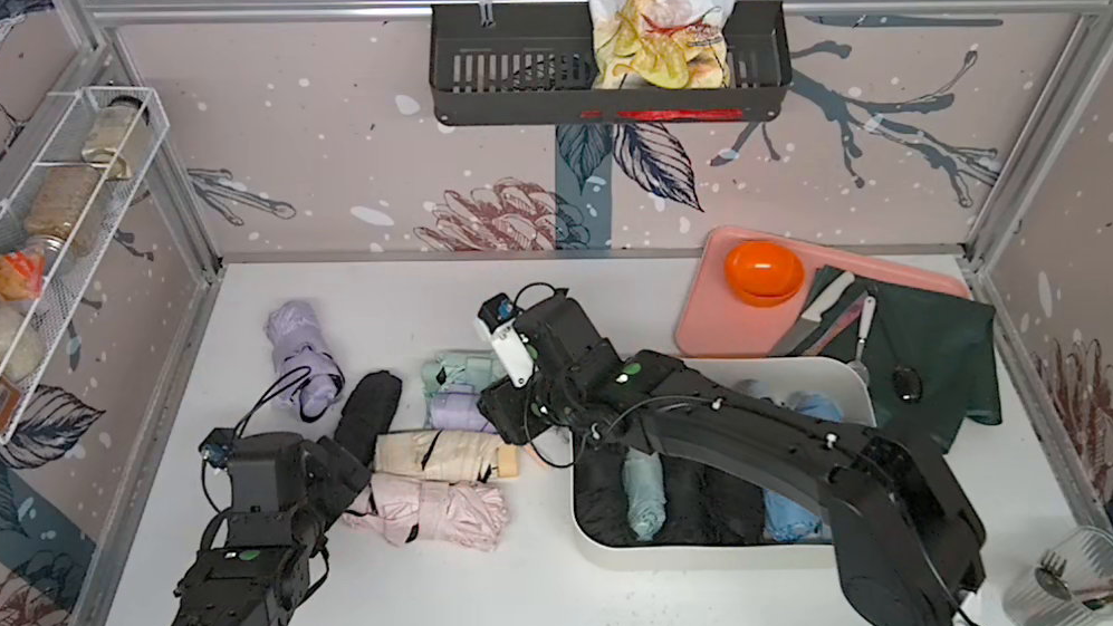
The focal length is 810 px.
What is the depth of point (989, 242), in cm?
123.3
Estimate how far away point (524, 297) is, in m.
0.796
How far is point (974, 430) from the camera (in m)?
1.023
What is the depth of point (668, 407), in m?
0.649
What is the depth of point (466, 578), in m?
0.909
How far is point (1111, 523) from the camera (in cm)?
100.1
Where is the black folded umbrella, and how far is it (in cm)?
(691, 488), 92.4 cm
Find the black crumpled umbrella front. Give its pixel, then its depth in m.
(733, 502), 0.911 m
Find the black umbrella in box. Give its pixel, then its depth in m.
(598, 473), 0.926 m
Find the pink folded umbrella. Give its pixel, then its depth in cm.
(406, 511), 90.8 cm
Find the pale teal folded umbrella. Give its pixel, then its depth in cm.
(648, 503), 89.6 cm
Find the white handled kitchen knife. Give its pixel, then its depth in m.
(797, 337), 1.124 m
